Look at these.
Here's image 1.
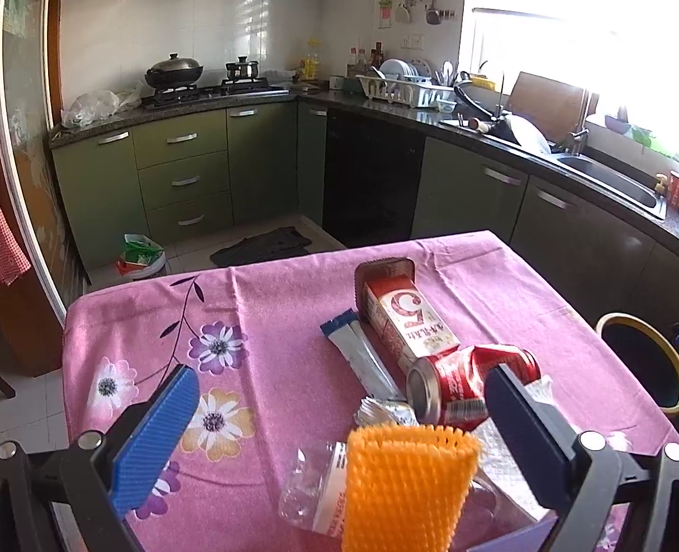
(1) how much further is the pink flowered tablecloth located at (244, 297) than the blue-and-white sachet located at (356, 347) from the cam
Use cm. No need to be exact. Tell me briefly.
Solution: Looks like 6 cm.
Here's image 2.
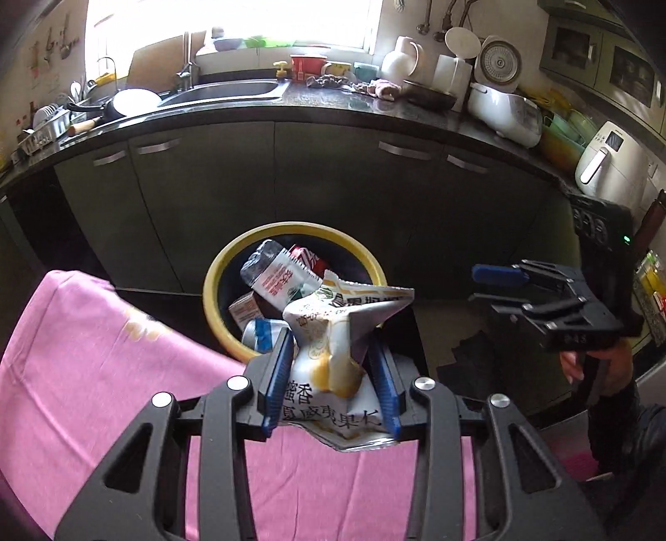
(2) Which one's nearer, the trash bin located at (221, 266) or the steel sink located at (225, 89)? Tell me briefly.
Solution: The trash bin sits closer.
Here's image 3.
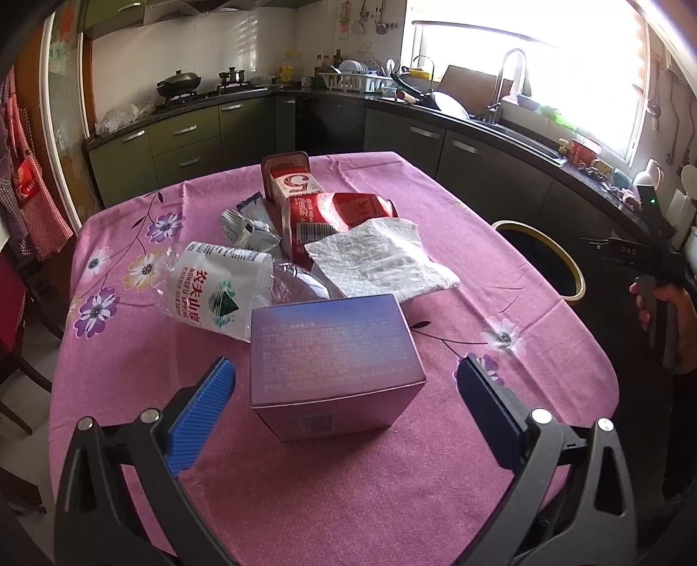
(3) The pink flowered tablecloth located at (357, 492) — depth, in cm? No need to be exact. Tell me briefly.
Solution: The depth is 13 cm.
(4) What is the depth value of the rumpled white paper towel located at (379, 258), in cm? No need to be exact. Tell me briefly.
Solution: 21 cm or so.
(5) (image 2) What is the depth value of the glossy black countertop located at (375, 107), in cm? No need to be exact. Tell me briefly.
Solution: The glossy black countertop located at (375, 107) sits about 52 cm away.
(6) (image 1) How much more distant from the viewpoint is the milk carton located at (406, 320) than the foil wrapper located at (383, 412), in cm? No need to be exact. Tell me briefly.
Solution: 12 cm farther.
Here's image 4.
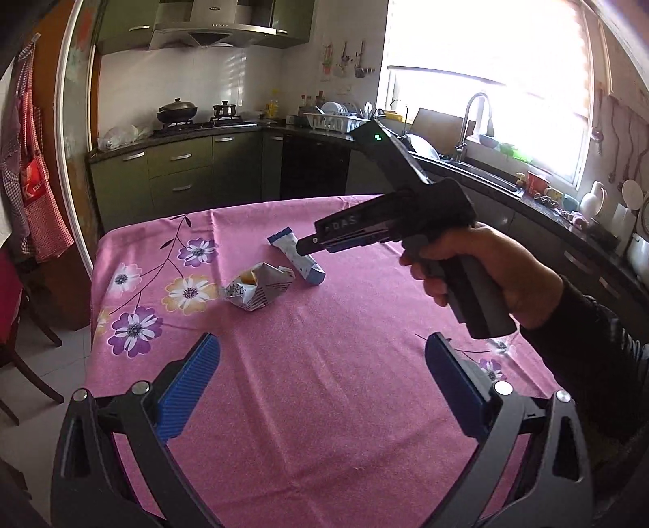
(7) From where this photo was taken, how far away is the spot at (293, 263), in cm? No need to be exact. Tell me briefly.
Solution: The camera is 33 cm from the spot at (293, 263).
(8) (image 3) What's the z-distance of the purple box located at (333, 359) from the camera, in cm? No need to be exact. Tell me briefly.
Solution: Around 12 cm.
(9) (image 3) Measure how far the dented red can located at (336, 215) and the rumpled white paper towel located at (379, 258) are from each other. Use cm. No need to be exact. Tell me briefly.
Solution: It comes to 7 cm.
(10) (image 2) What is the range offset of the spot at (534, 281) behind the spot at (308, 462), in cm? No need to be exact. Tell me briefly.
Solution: The spot at (534, 281) sits 4 cm further back.
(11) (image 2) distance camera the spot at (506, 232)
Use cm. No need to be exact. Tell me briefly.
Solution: The depth is 75 cm.
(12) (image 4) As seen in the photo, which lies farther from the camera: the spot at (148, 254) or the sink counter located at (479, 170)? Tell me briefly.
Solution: the sink counter located at (479, 170)
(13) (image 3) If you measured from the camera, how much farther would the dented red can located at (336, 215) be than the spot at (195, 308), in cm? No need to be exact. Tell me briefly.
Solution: About 8 cm further away.
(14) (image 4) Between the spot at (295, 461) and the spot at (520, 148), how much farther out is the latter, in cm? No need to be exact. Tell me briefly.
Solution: 80 cm, approximately.
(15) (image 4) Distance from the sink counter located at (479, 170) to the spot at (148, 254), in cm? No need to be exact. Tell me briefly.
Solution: That's roughly 139 cm.
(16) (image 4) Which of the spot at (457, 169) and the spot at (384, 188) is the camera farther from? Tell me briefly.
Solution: The spot at (384, 188) is further away.
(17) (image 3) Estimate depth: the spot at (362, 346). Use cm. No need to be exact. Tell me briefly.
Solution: It's roughly 12 cm from the lens.
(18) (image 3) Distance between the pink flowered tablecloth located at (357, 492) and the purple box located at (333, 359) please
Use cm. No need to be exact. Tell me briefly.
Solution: Just about 10 cm.
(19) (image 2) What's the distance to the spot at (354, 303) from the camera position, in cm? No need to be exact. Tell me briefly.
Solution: 11 cm.
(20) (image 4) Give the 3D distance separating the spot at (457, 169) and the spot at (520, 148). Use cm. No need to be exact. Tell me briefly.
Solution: Roughly 64 cm.
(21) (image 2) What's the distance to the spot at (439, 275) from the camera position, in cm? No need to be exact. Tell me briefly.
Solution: I'd say 93 cm.
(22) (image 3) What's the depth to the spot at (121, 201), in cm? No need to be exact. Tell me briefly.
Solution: The camera is 118 cm from the spot at (121, 201).
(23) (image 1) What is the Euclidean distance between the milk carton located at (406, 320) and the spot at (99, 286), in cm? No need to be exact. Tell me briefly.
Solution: My estimate is 175 cm.
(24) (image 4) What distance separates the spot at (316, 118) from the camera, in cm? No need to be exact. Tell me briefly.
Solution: Its depth is about 153 cm.
